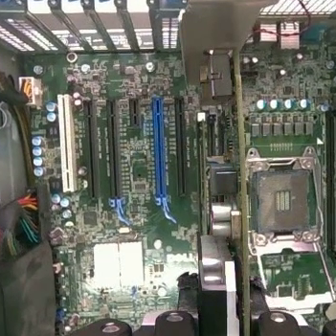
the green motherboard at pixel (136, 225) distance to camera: 14.0 inches
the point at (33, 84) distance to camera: 12.9 inches
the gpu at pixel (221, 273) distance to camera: 4.8 inches
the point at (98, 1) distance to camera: 9.4 inches
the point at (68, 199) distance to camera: 13.9 inches
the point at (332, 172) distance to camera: 13.8 inches
